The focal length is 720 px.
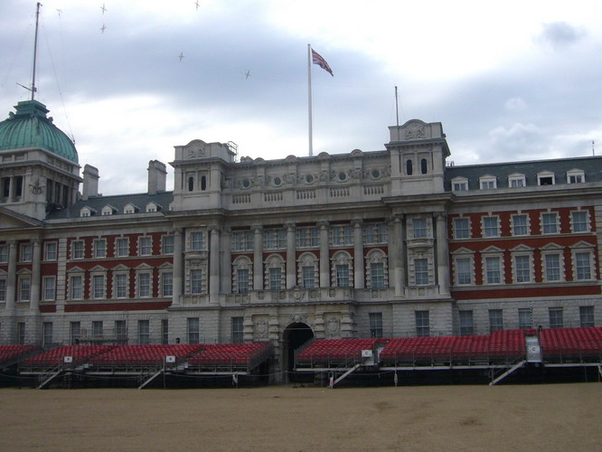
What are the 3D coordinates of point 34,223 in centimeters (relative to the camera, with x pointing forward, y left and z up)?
(6381, 2350, 20)

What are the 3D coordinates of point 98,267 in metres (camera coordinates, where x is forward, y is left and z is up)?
(62.87, 17.57, -3.58)

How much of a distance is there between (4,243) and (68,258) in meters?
6.49

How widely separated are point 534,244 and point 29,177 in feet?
144

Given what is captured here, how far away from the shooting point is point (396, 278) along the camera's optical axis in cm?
5415

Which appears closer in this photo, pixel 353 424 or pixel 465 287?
pixel 353 424

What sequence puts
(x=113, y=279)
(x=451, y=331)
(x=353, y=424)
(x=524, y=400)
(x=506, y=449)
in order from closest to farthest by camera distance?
(x=506, y=449) < (x=353, y=424) < (x=524, y=400) < (x=451, y=331) < (x=113, y=279)

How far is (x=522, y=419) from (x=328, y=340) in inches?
997

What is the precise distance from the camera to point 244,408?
3298cm

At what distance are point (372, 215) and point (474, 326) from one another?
11268 mm

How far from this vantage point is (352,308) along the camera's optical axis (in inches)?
2084

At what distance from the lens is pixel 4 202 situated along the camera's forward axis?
6631cm

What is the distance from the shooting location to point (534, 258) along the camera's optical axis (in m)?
53.2

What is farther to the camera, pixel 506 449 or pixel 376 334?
pixel 376 334

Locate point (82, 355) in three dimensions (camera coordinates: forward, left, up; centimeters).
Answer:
(5325, 1606, -955)

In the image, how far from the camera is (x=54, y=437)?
24.0m

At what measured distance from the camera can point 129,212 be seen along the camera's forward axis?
64.0 m

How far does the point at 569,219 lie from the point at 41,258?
1751 inches

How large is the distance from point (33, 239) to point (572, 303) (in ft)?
149

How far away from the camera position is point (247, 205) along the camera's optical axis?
5864 centimetres

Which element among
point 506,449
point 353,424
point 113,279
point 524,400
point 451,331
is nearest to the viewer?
point 506,449

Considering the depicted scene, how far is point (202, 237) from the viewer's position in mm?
58737
